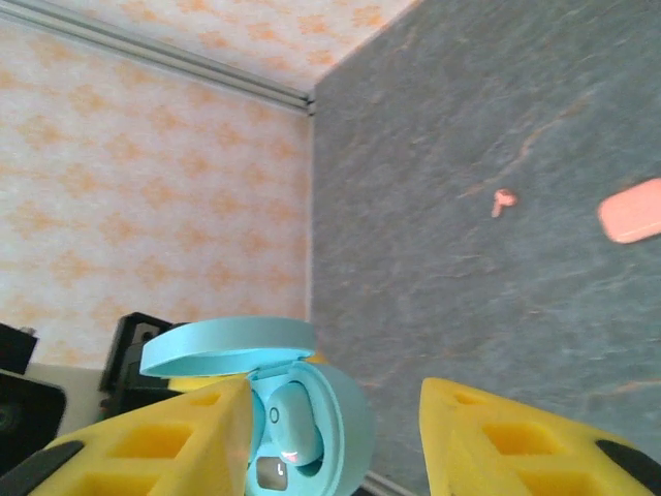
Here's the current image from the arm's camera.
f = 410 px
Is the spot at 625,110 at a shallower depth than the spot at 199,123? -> Yep.
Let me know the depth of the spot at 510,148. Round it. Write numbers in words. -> Forty-seven centimetres.
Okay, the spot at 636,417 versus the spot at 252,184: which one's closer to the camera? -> The spot at 636,417.
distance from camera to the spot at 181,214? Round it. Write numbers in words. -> Seventy-six centimetres.
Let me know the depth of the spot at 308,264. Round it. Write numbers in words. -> Eighty-two centimetres.
